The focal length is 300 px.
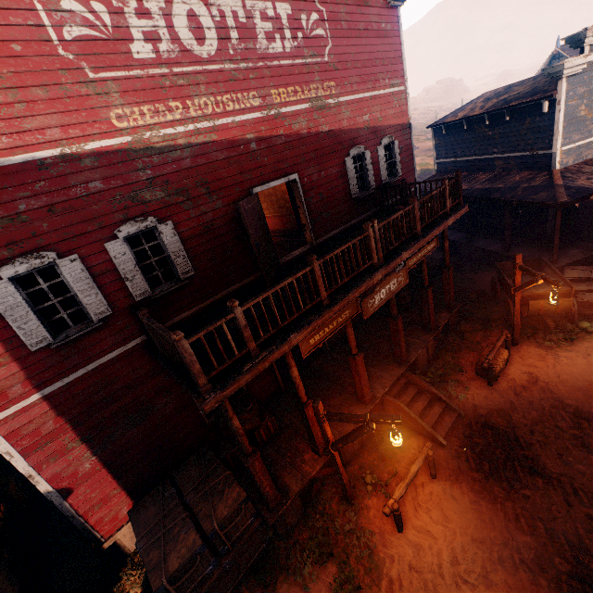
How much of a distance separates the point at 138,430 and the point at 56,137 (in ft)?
21.1

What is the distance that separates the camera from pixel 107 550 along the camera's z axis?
7863 mm

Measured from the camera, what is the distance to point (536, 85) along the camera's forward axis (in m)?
13.0

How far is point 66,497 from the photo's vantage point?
642 centimetres

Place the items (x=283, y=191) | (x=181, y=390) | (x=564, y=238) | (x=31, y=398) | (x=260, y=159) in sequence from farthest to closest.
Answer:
(x=564, y=238) > (x=283, y=191) > (x=260, y=159) > (x=181, y=390) > (x=31, y=398)

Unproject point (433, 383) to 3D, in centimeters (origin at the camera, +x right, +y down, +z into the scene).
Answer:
(450, 286, 977)

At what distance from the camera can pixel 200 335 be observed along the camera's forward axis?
4539 millimetres

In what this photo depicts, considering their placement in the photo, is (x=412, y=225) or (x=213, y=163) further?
(x=412, y=225)

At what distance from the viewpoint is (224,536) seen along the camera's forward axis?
20.2 ft

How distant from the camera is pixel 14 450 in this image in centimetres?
571

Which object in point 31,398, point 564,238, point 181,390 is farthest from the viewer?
point 564,238

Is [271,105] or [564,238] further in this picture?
[564,238]

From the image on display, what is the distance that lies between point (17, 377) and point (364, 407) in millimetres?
7951

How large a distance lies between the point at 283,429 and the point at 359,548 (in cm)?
320

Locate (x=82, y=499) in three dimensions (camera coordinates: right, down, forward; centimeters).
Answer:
(-477, 455, 663)

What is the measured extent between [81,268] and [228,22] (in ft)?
22.1

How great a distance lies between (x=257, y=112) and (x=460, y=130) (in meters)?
14.2

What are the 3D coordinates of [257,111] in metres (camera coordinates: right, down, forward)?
(-1.06, -4.99, 8.00)

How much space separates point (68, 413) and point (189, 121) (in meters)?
6.96

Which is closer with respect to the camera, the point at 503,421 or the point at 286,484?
the point at 286,484

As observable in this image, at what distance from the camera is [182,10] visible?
21.3ft

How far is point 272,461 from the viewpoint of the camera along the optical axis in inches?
304

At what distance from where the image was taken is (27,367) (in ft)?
18.6
